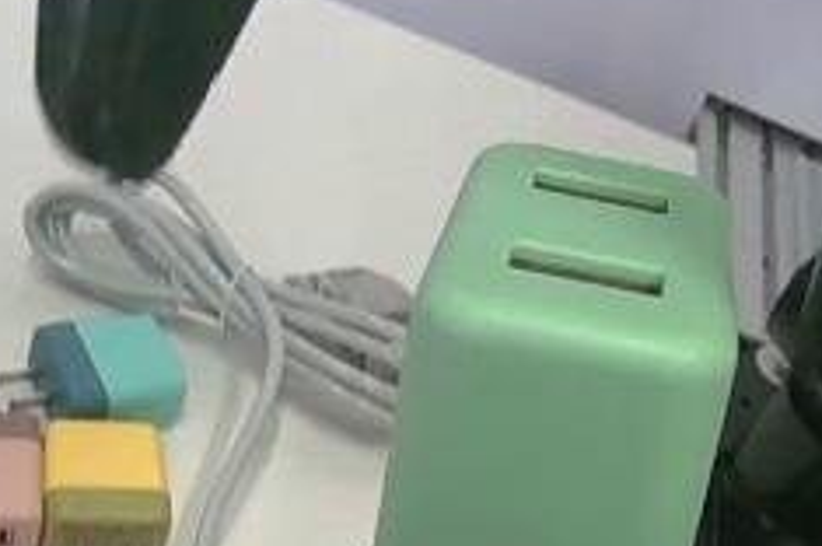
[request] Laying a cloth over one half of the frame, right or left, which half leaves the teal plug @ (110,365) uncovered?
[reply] right
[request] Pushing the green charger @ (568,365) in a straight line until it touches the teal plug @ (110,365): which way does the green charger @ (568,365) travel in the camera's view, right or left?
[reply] left
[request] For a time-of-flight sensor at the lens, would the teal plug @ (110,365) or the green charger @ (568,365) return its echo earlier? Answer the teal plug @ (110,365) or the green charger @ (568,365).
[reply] the green charger
